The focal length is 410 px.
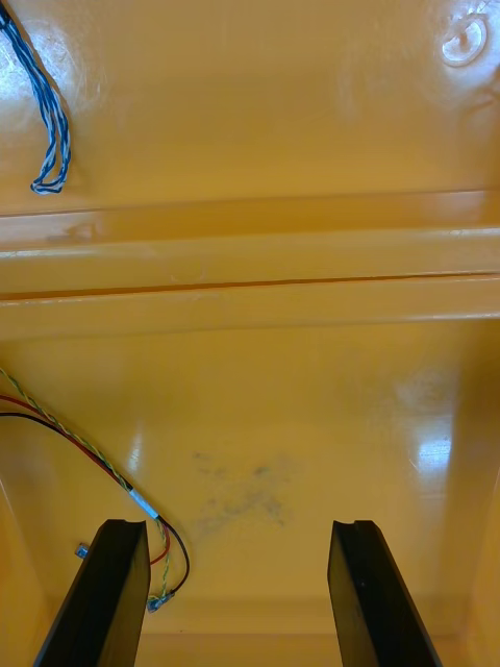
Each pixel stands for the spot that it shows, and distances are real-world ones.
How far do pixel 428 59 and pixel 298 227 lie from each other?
93 mm

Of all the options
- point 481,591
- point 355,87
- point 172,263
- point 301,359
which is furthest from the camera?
point 481,591

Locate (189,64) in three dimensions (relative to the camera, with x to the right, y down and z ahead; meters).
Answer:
(-0.021, -0.106, 0.160)

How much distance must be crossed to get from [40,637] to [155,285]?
30.5cm

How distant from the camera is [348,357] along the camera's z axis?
0.210m

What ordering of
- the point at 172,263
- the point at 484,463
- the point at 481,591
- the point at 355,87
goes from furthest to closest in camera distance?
the point at 481,591
the point at 484,463
the point at 355,87
the point at 172,263

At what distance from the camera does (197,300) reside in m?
0.133

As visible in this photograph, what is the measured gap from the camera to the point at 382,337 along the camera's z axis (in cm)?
20.5

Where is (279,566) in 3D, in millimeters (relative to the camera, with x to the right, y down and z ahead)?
(26, 154, 270)

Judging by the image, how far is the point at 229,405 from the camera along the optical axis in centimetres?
22.4

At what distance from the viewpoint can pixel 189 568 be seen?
0.895 feet

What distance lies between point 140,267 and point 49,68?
102mm

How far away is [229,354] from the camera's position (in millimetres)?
212

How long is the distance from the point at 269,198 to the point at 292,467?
15.0 centimetres

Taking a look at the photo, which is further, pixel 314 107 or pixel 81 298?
pixel 314 107

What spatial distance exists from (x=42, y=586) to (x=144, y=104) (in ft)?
1.030

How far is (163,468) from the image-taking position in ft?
0.794

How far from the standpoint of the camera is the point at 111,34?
157 mm

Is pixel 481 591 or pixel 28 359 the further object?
pixel 481 591

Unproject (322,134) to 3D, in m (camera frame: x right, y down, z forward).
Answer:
(0.034, -0.082, 0.169)

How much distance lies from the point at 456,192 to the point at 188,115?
119mm

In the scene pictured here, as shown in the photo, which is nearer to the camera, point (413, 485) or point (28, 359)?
point (28, 359)

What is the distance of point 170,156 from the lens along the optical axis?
6.86 inches
